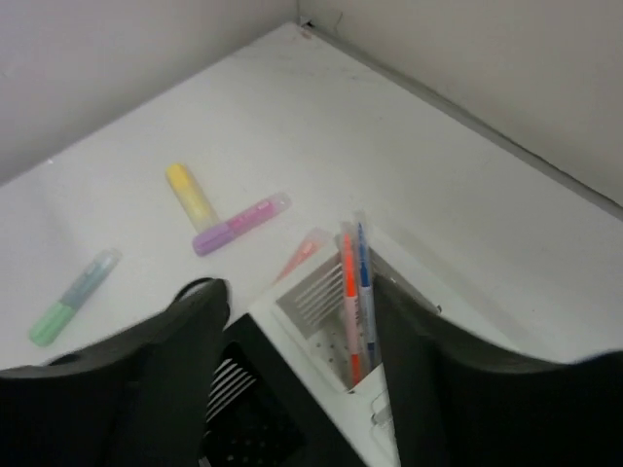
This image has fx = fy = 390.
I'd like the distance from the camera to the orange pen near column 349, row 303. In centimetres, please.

27.0 cm

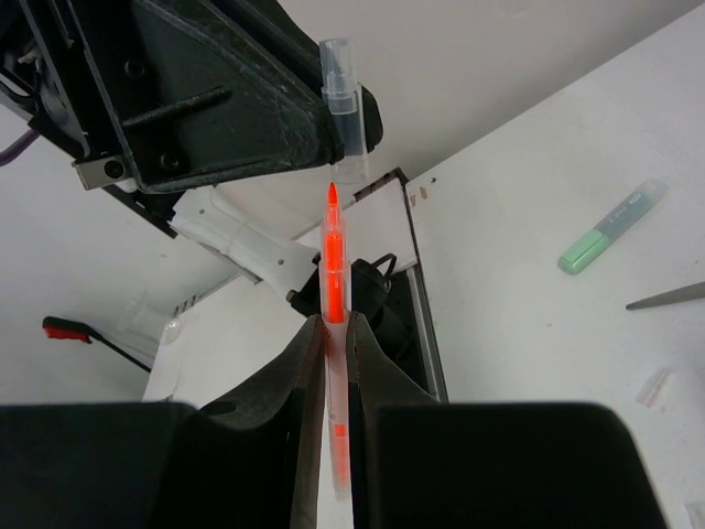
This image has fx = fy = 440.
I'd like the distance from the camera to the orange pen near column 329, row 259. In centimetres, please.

13.2 cm

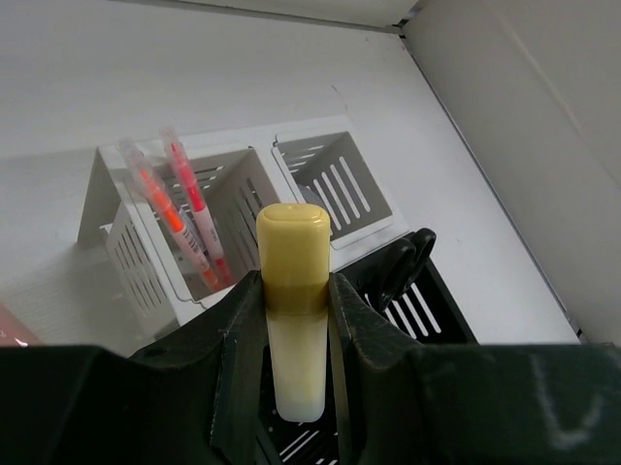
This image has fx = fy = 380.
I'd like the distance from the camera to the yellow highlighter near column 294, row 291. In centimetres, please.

12.8 cm

